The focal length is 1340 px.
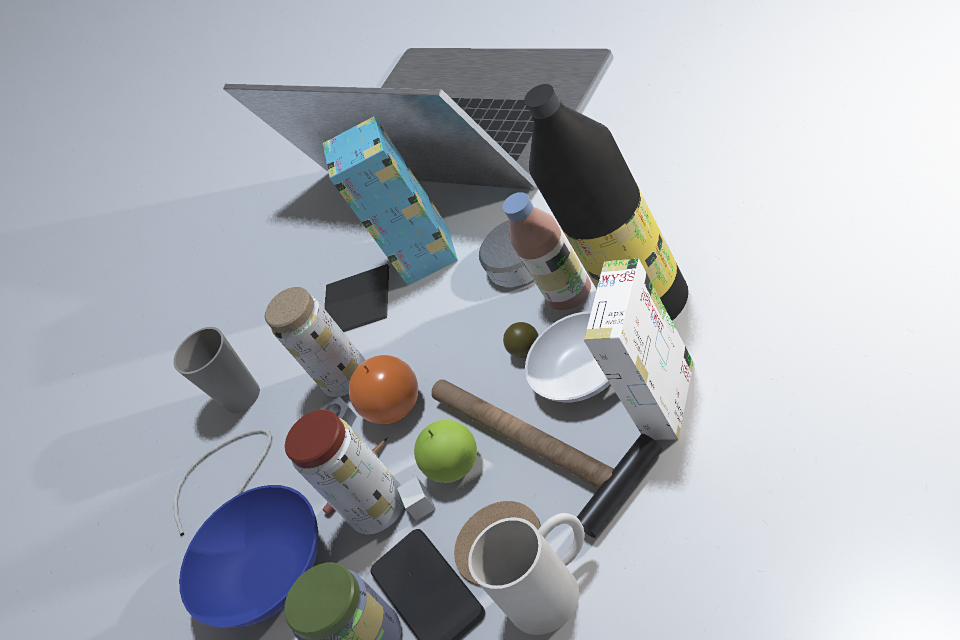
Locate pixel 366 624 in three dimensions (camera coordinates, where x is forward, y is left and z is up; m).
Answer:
(1.268, 0.107, -0.288)

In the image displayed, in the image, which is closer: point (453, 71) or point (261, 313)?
point (261, 313)

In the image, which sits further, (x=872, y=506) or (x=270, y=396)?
(x=270, y=396)

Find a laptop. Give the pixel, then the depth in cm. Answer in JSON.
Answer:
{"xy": [433, 115], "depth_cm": 154.0}

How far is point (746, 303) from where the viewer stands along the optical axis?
139.9 centimetres

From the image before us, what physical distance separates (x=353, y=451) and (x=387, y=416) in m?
0.134

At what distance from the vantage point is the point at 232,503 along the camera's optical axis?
1.477 meters

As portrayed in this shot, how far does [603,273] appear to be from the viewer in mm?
1272

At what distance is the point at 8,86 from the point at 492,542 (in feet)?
5.386

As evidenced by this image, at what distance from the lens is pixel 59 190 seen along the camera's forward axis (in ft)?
7.084

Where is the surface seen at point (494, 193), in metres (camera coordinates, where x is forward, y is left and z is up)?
(1.686, -0.018, 0.159)

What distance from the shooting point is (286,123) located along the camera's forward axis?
173.3 cm

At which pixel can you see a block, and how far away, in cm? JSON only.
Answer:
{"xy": [416, 498], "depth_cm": 139.3}

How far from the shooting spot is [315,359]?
1.517m

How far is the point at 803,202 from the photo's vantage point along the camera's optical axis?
4.765 ft

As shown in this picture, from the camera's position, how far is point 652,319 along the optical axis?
1287mm

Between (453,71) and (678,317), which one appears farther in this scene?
(453,71)

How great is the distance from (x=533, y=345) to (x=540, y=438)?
0.123 meters

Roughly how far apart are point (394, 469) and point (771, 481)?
425 millimetres
